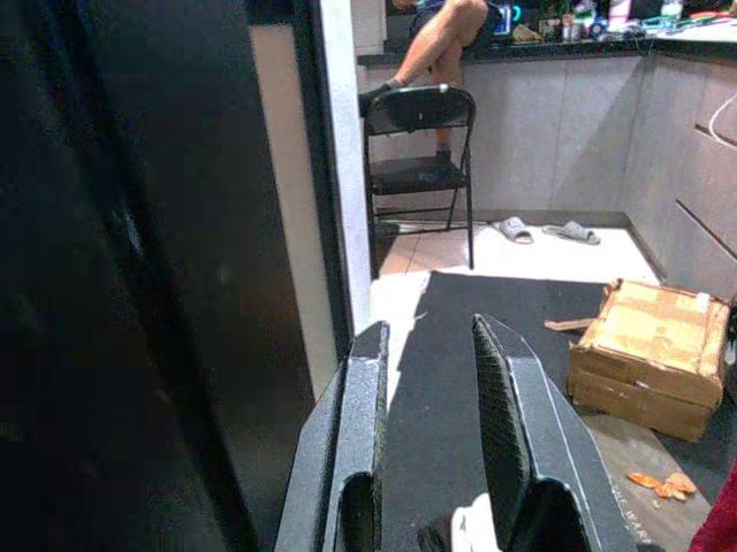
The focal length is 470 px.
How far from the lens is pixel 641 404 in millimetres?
1102

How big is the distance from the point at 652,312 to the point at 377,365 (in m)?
1.318

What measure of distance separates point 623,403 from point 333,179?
2.857ft

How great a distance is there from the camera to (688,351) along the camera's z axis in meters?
1.067

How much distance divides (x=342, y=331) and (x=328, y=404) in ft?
3.589

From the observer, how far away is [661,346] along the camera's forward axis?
1.089m

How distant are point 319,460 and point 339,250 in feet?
3.305

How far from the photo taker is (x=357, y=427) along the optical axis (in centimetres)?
7.3

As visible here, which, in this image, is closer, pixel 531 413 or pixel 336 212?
pixel 531 413

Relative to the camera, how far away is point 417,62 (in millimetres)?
1611

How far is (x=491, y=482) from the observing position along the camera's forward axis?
8.5 cm

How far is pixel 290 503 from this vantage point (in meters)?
0.066

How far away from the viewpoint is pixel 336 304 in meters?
1.126

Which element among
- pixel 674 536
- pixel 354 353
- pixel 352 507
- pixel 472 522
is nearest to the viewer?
pixel 352 507

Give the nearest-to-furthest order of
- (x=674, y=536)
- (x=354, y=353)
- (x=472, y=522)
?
(x=354, y=353), (x=472, y=522), (x=674, y=536)

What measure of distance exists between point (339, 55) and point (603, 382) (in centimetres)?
97.3

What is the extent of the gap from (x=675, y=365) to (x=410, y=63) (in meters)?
1.225

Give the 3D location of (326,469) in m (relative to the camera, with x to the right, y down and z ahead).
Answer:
(-0.007, 0.028, 0.068)

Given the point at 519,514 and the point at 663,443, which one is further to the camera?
the point at 663,443

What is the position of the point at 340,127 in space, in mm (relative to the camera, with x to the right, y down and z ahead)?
(-68, -326, 1018)

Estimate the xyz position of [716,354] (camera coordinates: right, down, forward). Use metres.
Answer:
(0.776, 0.174, 1.048)

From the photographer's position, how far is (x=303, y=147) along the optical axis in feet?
3.101
